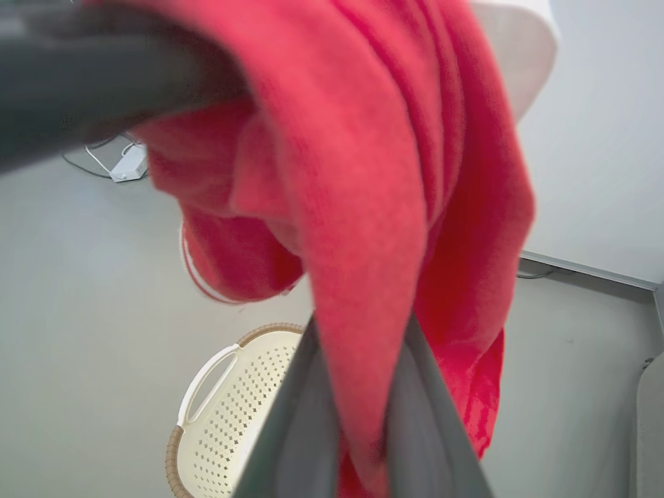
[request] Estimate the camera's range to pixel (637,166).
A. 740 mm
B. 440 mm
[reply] B. 440 mm
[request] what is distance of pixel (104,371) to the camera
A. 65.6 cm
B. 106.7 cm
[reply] A. 65.6 cm
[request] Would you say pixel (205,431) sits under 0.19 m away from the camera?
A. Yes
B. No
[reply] B. No
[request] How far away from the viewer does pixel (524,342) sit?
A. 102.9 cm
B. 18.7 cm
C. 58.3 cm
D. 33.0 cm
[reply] C. 58.3 cm
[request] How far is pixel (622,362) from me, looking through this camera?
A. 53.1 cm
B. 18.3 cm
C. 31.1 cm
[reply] A. 53.1 cm
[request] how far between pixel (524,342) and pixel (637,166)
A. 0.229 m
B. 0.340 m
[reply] B. 0.340 m
